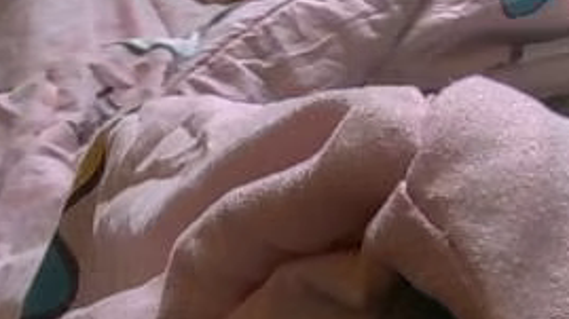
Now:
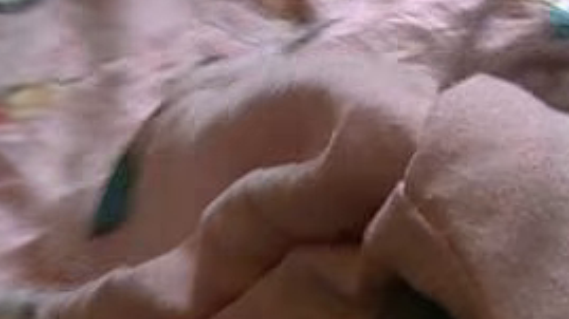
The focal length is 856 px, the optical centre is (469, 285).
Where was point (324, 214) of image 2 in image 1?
on the gripper
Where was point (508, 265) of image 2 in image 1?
moved
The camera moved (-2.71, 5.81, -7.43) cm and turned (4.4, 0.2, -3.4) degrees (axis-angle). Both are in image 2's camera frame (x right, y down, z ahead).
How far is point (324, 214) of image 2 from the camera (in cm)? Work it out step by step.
Match in image 1: it moves with the camera, so can't triangulate
Estimated depth ~ 9.9 cm
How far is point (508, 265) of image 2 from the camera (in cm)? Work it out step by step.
Match in image 1: it moved, so can't triangulate
Estimated depth ~ 6.8 cm
